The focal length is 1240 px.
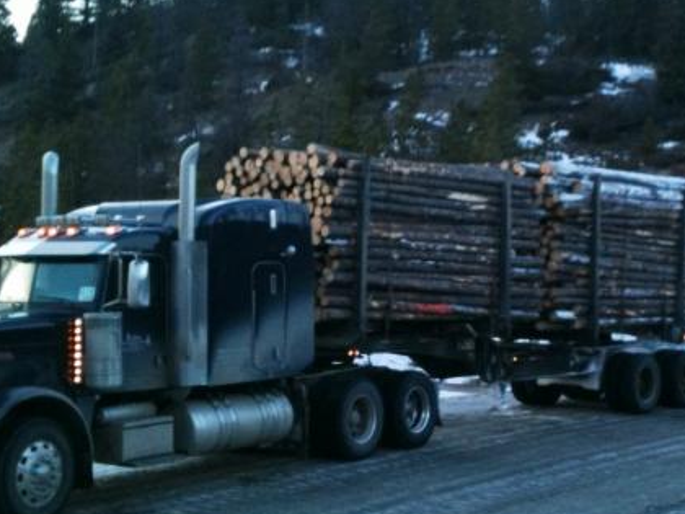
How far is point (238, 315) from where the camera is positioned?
41.3 ft

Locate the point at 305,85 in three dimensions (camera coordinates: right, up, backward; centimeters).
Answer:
(-203, 958, -6969)

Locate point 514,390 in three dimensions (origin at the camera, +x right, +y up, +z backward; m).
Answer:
(2.69, -2.10, -19.33)

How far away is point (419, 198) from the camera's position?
49.4 feet

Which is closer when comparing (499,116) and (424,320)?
(424,320)

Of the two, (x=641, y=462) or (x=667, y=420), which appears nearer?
(x=641, y=462)

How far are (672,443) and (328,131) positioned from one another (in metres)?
41.2

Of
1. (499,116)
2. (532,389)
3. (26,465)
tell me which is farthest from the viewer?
(499,116)

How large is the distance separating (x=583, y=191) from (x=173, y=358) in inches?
318

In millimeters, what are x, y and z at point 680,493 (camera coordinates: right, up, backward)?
(3300, -2311, -11943)

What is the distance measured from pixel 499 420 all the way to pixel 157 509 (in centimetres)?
730

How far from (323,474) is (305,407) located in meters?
0.88

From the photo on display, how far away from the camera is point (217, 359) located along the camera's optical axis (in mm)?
12355

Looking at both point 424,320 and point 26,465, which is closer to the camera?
point 26,465

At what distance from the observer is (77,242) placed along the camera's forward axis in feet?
38.4

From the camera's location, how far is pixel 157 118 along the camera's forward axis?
6489 cm

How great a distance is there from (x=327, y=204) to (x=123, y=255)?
3.02 meters

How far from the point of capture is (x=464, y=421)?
1709 centimetres

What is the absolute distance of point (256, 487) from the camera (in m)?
12.2

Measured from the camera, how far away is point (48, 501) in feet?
34.0

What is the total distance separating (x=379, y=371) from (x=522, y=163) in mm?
4869

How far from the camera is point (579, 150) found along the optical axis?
7241 centimetres

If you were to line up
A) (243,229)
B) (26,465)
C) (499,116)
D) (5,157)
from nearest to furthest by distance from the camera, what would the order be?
1. (26,465)
2. (243,229)
3. (499,116)
4. (5,157)
